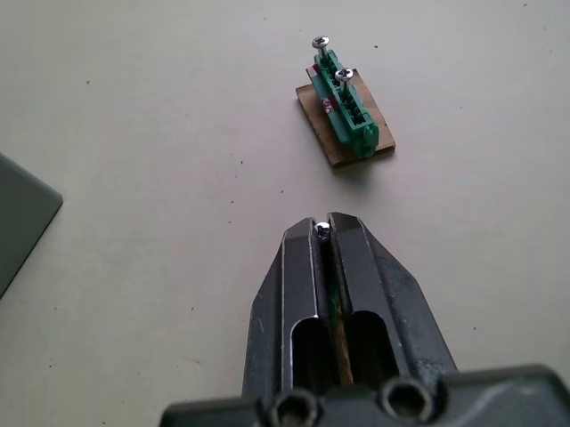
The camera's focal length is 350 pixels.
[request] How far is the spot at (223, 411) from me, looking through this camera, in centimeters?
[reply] 5.0 centimeters.
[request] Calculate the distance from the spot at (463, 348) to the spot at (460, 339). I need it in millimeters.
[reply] 2 millimeters.
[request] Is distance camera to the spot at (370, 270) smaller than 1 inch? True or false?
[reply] False.
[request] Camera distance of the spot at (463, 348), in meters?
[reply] 0.093 meters.
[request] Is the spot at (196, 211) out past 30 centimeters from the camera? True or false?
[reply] False.
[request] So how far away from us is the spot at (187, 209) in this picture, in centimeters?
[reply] 12.6 centimeters.
